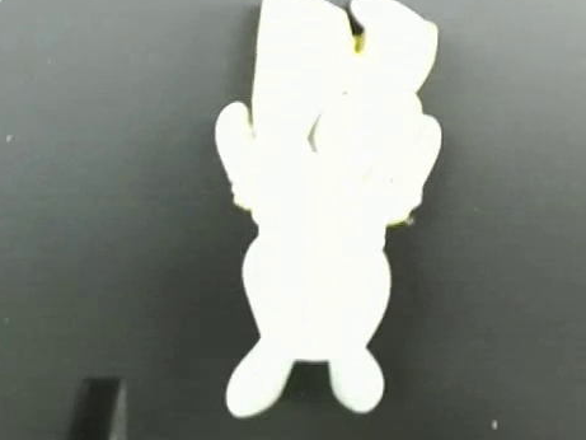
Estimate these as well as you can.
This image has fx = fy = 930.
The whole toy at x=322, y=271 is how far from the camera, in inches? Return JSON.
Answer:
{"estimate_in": 8.6}
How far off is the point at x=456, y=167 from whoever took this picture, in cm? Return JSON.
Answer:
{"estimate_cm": 23.0}
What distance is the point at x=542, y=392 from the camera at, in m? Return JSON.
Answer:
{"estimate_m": 0.244}
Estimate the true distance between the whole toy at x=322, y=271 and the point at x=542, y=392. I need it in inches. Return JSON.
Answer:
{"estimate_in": 2.8}
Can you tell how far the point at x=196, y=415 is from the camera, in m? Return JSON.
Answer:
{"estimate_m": 0.241}
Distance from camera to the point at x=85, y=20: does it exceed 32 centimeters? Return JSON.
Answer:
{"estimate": false}
